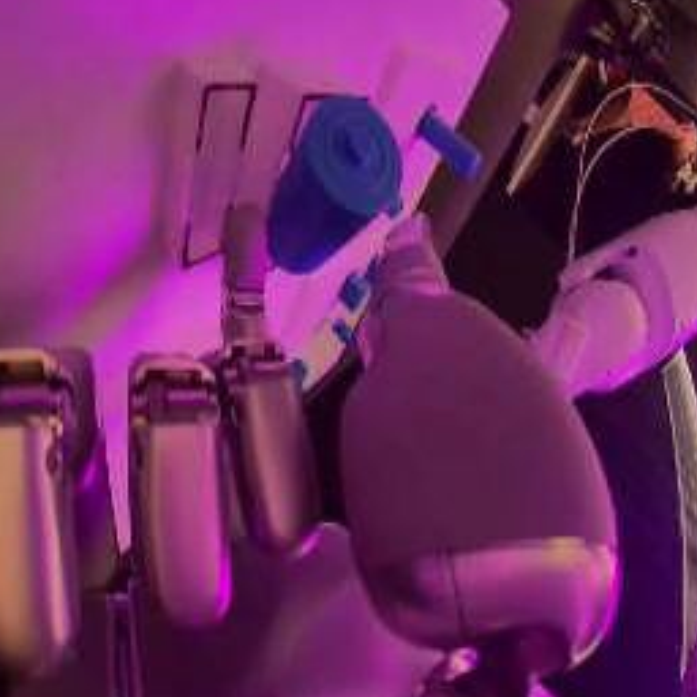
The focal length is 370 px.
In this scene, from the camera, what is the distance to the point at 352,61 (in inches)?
5.40

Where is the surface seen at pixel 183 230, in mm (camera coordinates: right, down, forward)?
(-53, -30, 108)

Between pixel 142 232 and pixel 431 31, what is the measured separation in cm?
17.0

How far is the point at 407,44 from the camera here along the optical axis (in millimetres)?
159

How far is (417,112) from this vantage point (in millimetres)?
214

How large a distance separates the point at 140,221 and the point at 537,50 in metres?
0.50

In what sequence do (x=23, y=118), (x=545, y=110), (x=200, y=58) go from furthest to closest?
(x=545, y=110), (x=200, y=58), (x=23, y=118)

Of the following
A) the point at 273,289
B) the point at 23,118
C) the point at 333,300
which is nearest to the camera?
the point at 23,118

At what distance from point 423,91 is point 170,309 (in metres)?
0.18

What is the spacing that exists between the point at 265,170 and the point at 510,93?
40.6 centimetres

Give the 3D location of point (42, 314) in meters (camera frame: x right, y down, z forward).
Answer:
(-0.096, -0.007, 0.089)

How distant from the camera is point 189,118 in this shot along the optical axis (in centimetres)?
8.7

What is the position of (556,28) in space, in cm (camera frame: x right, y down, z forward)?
(30.1, -34.8, 38.9)

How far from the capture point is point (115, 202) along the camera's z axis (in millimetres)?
92

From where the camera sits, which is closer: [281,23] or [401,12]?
[281,23]

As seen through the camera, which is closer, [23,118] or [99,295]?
[23,118]

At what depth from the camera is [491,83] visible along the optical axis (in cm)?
30.6

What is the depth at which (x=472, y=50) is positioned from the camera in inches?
8.90

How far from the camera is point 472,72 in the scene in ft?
0.82

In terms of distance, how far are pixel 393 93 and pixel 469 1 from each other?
80mm

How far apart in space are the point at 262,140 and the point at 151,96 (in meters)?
0.04

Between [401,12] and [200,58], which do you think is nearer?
[200,58]

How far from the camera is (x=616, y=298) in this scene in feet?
0.94
